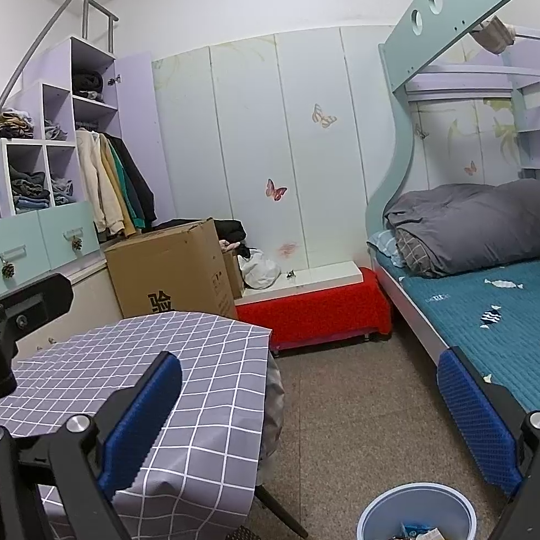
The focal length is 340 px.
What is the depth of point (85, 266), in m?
1.282
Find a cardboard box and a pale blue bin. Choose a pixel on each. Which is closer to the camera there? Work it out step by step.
Cardboard box: pixel (230, 258), depth ≈ 174.1 cm
Pale blue bin: pixel (438, 505), depth ≈ 59.0 cm
Depths: 59.0 < 174.1
Answer: pale blue bin
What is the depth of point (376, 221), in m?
1.987
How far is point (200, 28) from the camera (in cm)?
171.5
